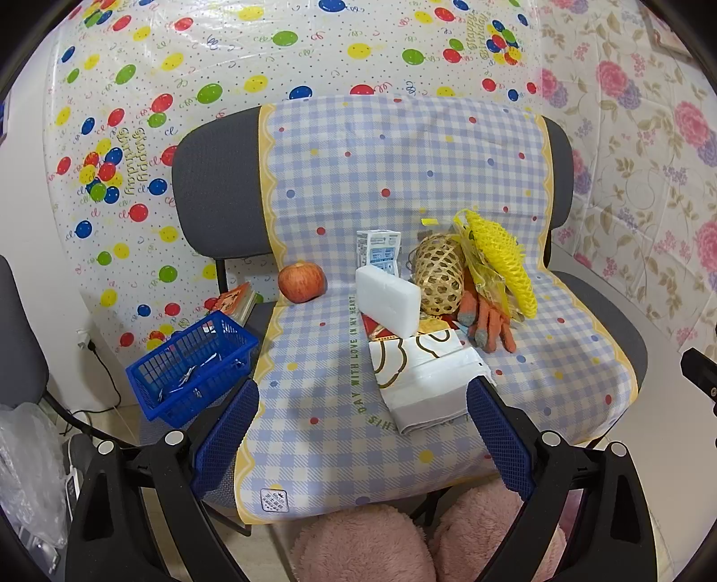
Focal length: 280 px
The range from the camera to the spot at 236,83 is 36.4 cm.
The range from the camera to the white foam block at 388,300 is 35.7 cm.
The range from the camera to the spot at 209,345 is 36.4 cm.
